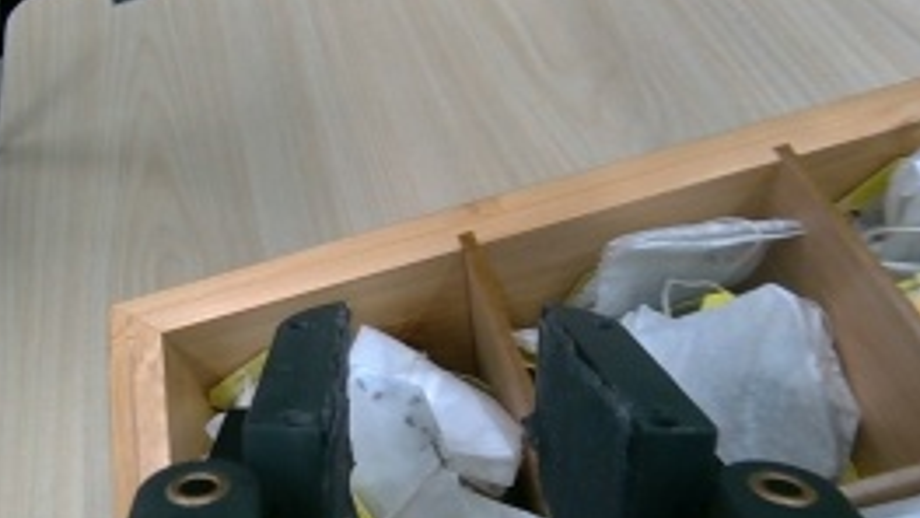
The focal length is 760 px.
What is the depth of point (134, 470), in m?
0.14
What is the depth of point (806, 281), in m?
0.16
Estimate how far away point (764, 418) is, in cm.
13.8
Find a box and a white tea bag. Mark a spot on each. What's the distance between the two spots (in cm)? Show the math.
Box: at (446, 278), depth ≈ 16.6 cm
White tea bag: at (708, 253), depth ≈ 15.5 cm
Gap in the image plane ≈ 5.3 cm
Depth gap = 16.6 - 15.5 = 1.1 cm
Distance = √(gap in the image plane² + depth gap²) = √(5.3² + 1.1²) = 5.4 cm
